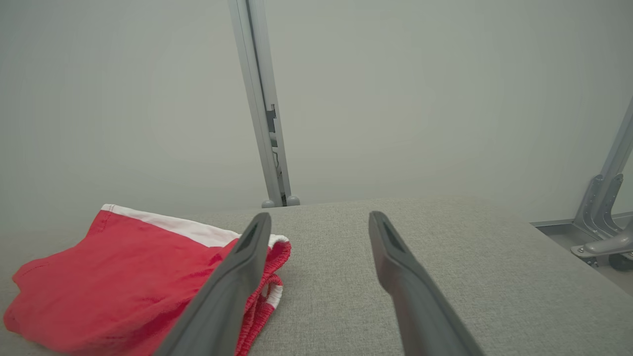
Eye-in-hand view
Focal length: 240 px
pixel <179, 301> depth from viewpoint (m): 0.172
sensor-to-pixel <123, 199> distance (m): 0.712
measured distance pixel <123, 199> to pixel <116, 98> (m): 0.289
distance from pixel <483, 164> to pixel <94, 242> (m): 0.870
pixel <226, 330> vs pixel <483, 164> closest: pixel <226, 330>
